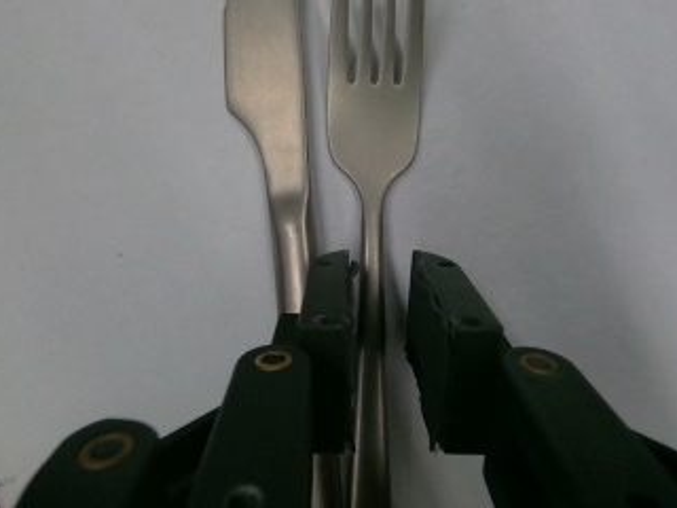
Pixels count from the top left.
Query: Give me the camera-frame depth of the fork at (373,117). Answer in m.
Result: 0.114 m
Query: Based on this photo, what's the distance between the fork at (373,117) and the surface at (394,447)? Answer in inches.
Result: 3.1 in
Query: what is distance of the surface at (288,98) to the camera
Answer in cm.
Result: 11.3 cm
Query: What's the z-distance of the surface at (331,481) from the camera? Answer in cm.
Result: 8.8 cm
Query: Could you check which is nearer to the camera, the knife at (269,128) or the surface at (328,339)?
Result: The surface at (328,339)
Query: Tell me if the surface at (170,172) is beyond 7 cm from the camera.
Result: Yep
